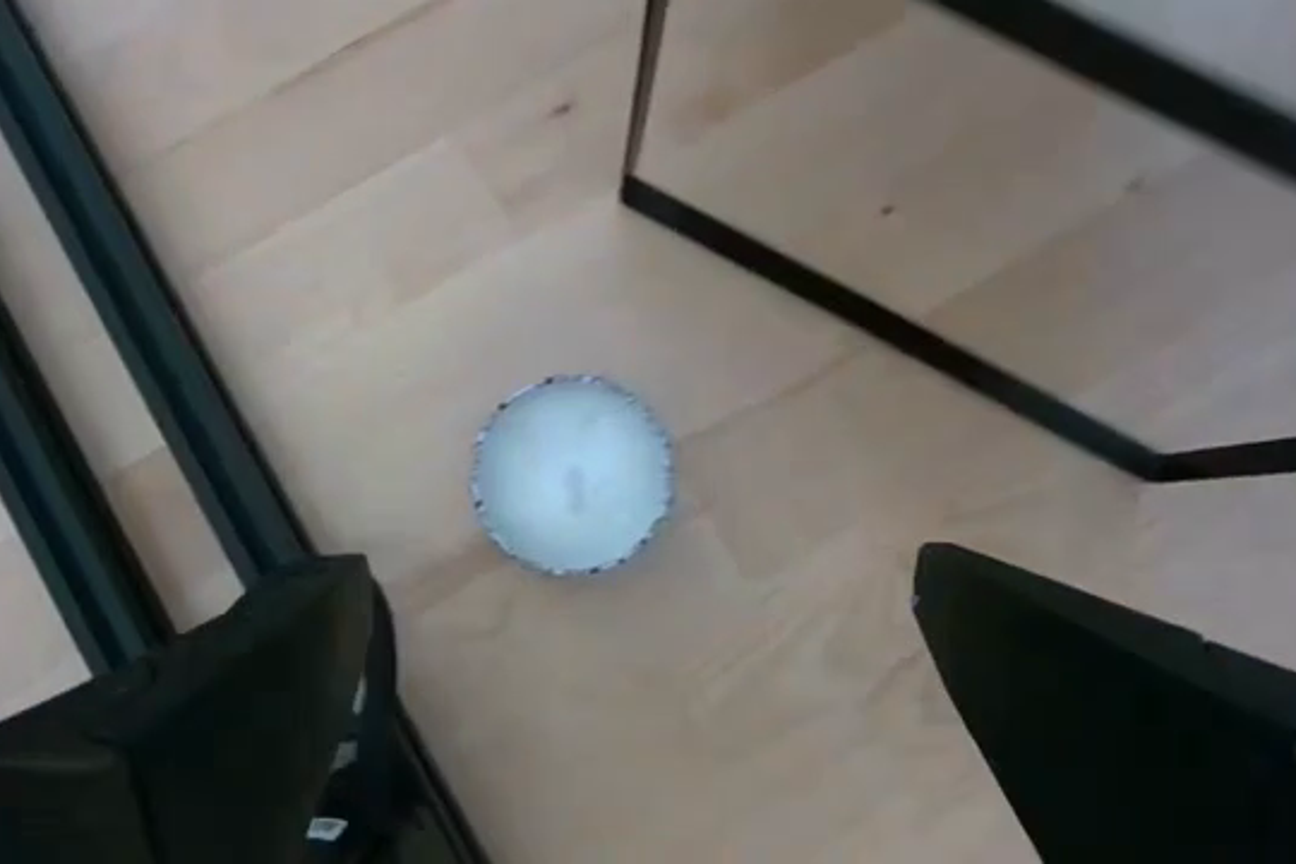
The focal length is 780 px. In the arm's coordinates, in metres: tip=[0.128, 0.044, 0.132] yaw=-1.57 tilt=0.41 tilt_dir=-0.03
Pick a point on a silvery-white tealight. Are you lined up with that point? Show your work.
Silvery-white tealight: at (570, 476)
Going straight down, the gripper lands at: (598, 533)
Error right in the image ≈ -0.008 m
Error up in the image ≈ 0.016 m
Image right, in the arm's axes = (cos(yaw), sin(yaw)) = (cos(-1.57), sin(-1.57)) = (0.001, -1.000)
Image up, in the arm's axes = (-sin(yaw), cos(yaw)) = (1.000, 0.001)
Move = error right * image right + error up * image up = -0.008 * (0.001, -1.000) + 0.016 * (1.000, 0.001) = (0.016, 0.008) m
New position = tip + move = (0.128, 0.044) + (0.016, 0.008) = (0.144, 0.052) m
Length of the move = sqrt(0.016^2 + 0.008^2) = 0.018 m
Lined up (within 0.02 m)? 0.018 < 0.02, so yes
